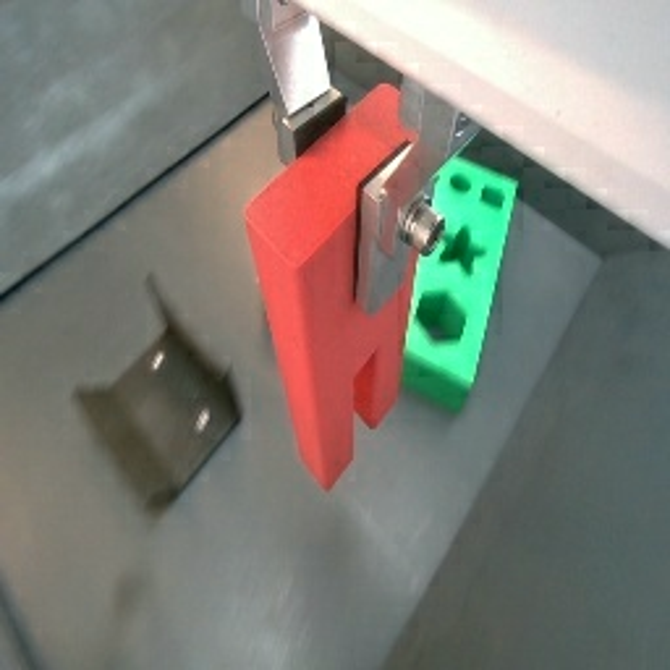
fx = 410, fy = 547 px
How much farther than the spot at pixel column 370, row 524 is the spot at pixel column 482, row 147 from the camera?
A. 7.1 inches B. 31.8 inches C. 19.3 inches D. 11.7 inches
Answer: A.
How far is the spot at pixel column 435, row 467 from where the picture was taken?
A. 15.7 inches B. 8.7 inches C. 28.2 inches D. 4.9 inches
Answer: A.
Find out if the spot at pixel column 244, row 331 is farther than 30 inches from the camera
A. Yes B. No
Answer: B.
